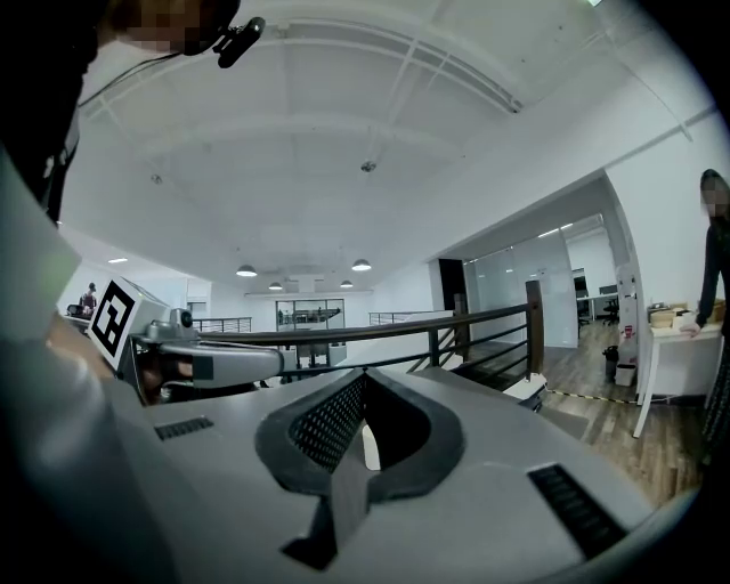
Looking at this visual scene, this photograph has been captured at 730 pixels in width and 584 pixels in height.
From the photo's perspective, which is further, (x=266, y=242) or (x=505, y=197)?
(x=266, y=242)

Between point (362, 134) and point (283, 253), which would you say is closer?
point (362, 134)

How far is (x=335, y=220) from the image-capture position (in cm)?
462.7

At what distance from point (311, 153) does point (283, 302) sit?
6.288m

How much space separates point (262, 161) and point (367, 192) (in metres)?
2.224

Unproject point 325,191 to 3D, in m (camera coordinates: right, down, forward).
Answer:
(-0.902, -2.105, 3.437)

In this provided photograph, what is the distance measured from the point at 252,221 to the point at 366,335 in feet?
15.742

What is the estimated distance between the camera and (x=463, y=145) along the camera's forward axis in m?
2.216

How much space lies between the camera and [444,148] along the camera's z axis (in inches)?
90.39

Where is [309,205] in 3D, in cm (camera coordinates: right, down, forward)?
(-139.3, -198.1, 386.1)

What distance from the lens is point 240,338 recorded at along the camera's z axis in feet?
2.872

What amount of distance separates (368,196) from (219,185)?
3.280m

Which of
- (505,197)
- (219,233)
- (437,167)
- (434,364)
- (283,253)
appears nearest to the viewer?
(434,364)

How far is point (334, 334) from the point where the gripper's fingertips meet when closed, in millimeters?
995

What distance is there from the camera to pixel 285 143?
213.2 centimetres

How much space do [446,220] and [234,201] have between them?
465.8 cm

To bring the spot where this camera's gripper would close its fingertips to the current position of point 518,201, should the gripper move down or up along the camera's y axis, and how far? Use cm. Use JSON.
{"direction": "up", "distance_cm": 116.1}

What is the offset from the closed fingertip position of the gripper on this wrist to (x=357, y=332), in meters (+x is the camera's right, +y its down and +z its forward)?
(-0.053, 0.239, 0.979)

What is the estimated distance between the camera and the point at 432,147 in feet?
7.556

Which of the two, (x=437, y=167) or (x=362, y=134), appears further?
(x=437, y=167)

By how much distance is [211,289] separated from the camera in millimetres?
4746

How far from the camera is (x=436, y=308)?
406.9cm

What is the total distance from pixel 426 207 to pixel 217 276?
6780 mm

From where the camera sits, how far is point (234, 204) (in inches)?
128.62

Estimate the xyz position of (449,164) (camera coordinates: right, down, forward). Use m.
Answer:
(1.585, -2.337, 2.699)

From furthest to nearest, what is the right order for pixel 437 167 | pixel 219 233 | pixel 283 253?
1. pixel 283 253
2. pixel 219 233
3. pixel 437 167

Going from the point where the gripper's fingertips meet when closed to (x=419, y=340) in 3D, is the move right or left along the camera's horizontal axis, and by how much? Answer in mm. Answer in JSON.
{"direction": "right", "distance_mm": 888}
